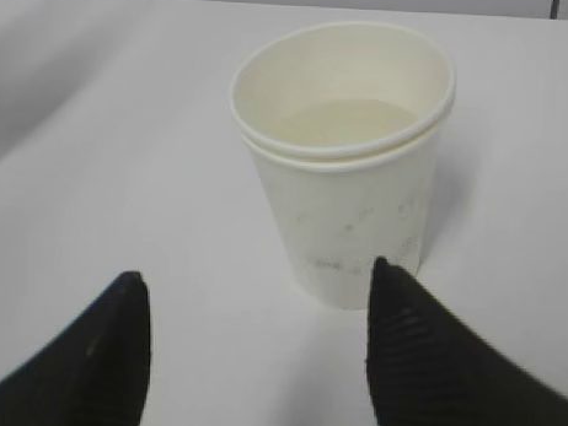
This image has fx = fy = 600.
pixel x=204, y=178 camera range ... 29.7 centimeters
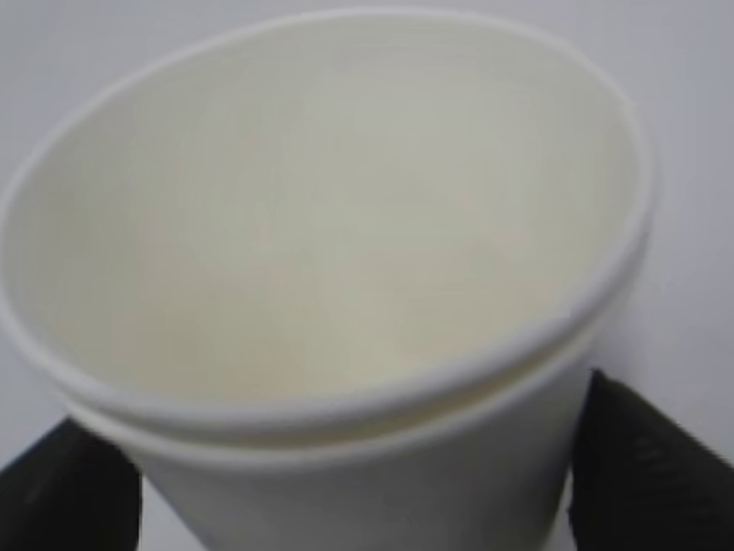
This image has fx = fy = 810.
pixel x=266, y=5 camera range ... 31.9 centimeters
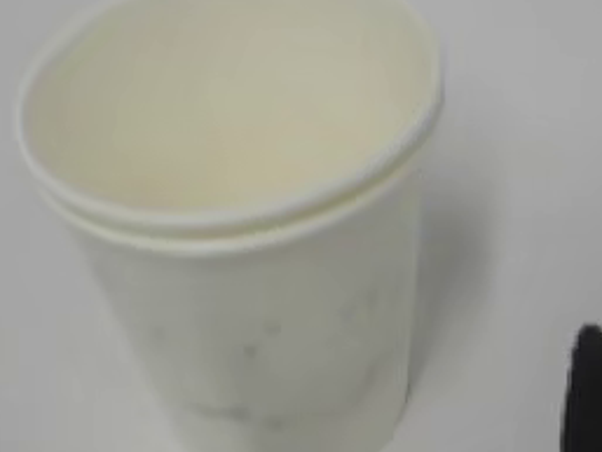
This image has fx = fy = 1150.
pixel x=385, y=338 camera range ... 20.8 centimeters
